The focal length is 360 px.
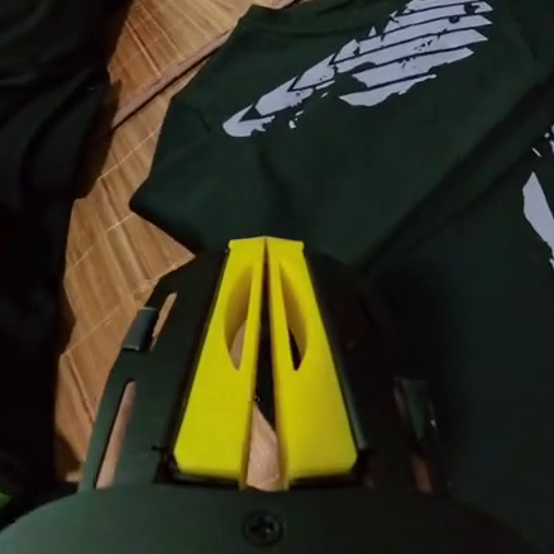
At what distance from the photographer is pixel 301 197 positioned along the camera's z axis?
23.2 centimetres

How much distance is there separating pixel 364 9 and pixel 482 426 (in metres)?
0.344

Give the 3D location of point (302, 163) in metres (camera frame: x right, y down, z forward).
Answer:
(0.018, -0.078, 0.239)

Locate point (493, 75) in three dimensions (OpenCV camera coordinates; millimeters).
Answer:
(164, -146, 212)

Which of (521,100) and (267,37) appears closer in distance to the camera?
(521,100)

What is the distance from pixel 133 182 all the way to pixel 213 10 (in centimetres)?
21.8

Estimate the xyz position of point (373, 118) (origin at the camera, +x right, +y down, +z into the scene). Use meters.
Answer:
(0.070, -0.112, 0.235)

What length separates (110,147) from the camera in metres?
0.319

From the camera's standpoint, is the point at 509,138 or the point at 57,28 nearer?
the point at 509,138

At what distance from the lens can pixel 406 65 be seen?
237 millimetres

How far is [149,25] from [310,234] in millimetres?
355

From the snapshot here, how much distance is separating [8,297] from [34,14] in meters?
0.318

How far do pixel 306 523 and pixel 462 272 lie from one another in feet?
0.661

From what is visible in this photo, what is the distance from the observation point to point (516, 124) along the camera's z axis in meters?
0.206

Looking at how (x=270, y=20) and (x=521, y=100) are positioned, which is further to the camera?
(x=270, y=20)

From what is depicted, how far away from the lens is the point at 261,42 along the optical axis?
0.921 feet

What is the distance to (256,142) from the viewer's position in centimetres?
25.2

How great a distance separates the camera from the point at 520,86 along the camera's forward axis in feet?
0.663

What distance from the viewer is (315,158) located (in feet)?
0.780

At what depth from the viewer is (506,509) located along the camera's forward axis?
0.171m

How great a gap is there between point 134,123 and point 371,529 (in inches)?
14.39
